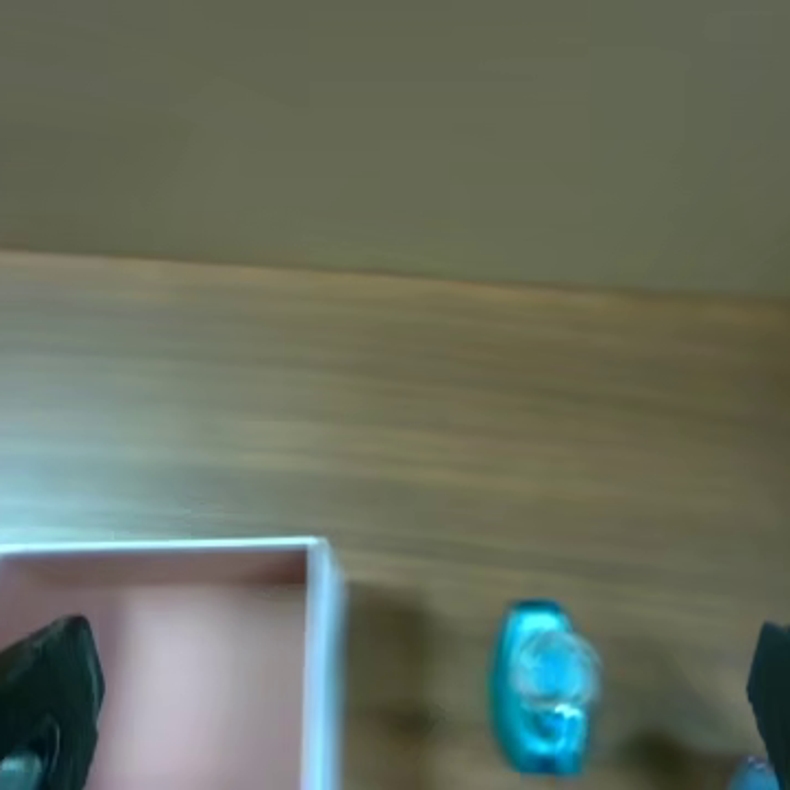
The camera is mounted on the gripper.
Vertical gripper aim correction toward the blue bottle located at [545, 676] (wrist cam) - down
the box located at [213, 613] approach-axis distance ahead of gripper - 288mm
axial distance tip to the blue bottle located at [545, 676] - 144mm
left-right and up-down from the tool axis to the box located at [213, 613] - 151mm to the left / 251mm down
